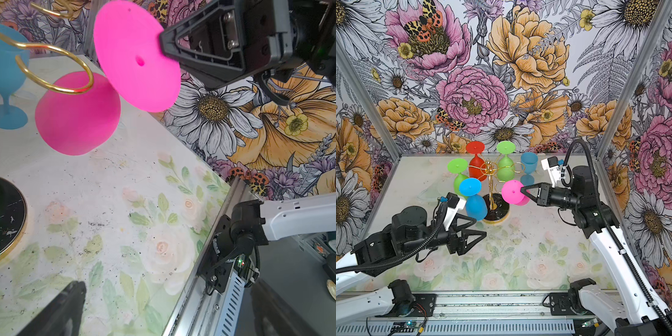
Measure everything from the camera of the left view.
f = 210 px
Is the pink foot disc at [137, 59] positioned less than 300 millimetres from the arm's fingertips? Reply YES or NO. Answer: YES.
